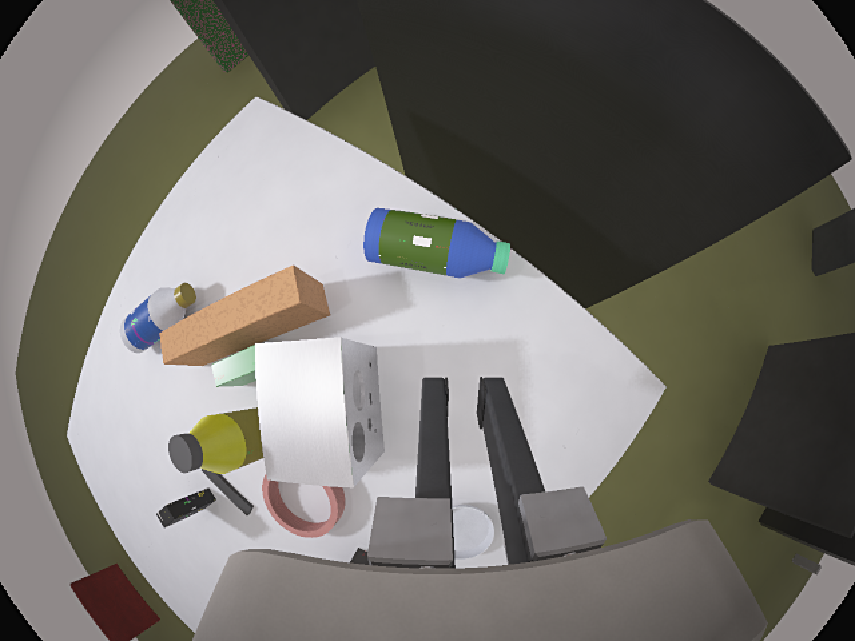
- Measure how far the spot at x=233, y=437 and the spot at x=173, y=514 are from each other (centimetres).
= 18.0
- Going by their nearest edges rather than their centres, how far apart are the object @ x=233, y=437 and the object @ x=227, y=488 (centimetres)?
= 8.4
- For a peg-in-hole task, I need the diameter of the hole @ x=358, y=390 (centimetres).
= 3.2
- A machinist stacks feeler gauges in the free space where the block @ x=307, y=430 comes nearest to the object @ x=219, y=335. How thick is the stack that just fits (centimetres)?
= 2.9
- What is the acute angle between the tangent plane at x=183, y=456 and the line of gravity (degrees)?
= 89
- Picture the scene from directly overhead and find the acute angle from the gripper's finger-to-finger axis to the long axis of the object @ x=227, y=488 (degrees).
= 32
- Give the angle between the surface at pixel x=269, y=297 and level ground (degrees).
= 0
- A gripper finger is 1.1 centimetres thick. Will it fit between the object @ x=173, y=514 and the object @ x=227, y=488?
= Yes.
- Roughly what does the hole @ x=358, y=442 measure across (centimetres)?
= 3.2
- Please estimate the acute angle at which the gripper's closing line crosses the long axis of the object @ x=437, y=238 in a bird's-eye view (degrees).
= 12
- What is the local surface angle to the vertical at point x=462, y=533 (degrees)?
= 90
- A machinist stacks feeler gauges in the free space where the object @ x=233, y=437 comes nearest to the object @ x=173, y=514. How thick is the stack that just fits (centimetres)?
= 12.6
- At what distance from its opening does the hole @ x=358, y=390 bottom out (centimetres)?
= 0.3
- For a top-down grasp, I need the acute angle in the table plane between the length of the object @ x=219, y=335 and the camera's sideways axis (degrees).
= 18
